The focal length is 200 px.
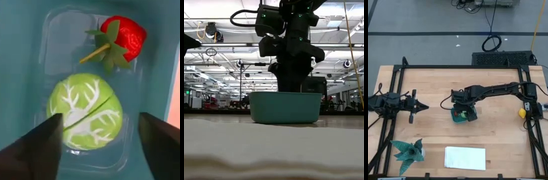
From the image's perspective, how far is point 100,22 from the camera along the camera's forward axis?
0.519 feet

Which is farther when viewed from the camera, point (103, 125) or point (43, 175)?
point (103, 125)

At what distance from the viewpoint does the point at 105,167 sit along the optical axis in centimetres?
17.8

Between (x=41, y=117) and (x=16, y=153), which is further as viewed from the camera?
(x=41, y=117)

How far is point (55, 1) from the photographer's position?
0.489 feet

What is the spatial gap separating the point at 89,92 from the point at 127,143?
74 mm

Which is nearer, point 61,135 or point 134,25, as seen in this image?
point 61,135

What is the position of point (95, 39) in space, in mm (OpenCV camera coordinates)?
(4, -37, 149)

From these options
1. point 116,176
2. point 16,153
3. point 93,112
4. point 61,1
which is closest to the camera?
point 16,153

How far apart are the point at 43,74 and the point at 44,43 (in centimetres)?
2.5

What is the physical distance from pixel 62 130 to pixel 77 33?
9.0cm

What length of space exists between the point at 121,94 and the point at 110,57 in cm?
4.0

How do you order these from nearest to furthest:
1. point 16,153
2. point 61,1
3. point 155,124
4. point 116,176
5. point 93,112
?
point 16,153
point 155,124
point 93,112
point 61,1
point 116,176

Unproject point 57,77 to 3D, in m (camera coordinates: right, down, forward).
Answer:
(-0.027, -0.010, 0.164)

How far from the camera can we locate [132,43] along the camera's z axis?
0.453 feet

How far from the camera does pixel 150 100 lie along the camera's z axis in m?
0.16

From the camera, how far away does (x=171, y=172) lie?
76mm

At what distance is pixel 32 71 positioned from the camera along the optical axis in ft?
0.51

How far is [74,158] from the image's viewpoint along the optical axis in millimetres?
176

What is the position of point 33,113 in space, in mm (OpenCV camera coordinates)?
(-47, 20, 165)

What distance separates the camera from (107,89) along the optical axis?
0.431 ft
